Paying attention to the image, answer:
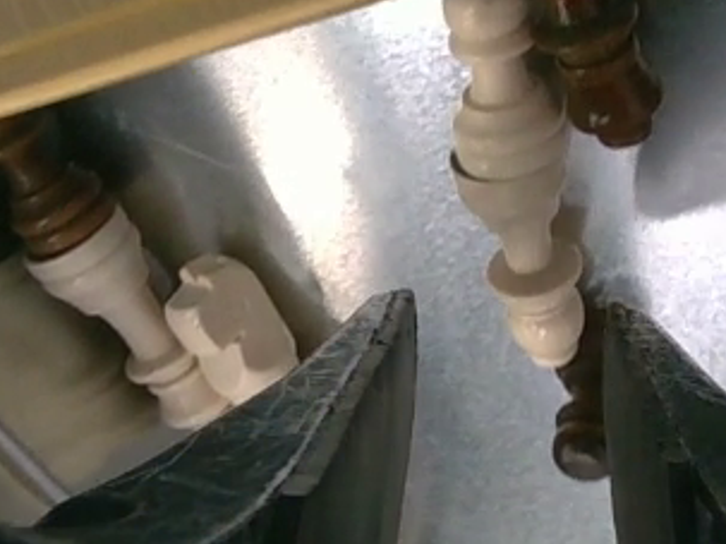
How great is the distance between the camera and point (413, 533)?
0.791 feet

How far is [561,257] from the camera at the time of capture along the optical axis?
156 mm

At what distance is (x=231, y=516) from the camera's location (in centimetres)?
7.6

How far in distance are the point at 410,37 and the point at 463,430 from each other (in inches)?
3.55

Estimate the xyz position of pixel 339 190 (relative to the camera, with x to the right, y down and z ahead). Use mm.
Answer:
(-3, -14, 179)

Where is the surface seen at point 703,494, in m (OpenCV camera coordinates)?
(0.026, 0.017, 0.077)

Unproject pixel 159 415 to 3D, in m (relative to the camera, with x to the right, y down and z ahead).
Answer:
(-0.037, 0.027, 0.206)

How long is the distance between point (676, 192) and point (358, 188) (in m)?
0.053

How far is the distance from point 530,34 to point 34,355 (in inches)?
4.20

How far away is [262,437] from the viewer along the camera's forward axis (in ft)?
0.318

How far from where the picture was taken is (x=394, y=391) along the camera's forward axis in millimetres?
128

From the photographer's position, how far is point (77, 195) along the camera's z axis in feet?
0.581

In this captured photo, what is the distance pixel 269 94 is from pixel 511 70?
51 mm

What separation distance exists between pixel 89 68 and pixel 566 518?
0.520 ft

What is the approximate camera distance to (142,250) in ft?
0.626

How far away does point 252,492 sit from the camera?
83 mm

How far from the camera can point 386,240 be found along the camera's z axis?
0.603ft

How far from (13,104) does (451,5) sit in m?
0.051
